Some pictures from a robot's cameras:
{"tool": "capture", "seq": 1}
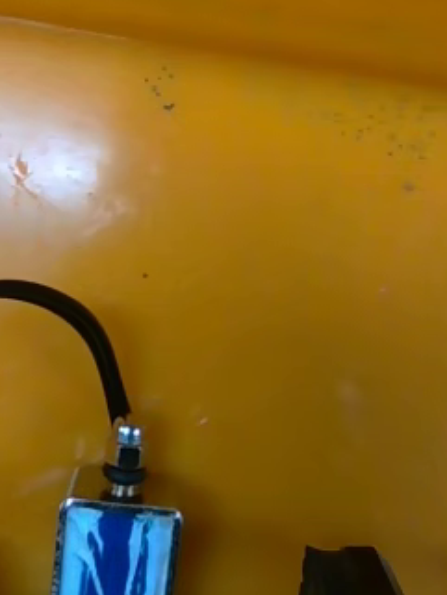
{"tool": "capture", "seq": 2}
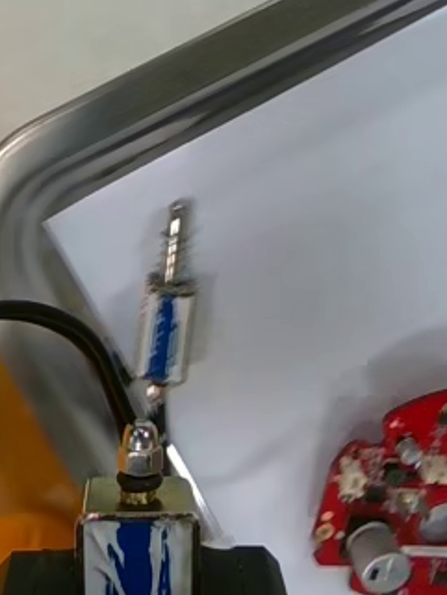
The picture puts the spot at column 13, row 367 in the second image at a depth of 7.6 in.
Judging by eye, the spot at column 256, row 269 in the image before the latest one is 4.3 in from the camera.
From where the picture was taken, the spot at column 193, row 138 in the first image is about 4.3 in away.
